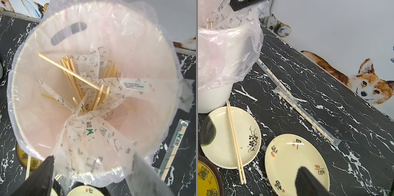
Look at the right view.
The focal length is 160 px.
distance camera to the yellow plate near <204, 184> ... 29.9 centimeters
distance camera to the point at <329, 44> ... 74.7 centimeters
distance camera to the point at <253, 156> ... 36.7 centimeters
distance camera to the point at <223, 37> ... 22.9 centimeters
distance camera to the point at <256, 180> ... 35.9 centimeters
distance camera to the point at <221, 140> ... 36.4 centimeters
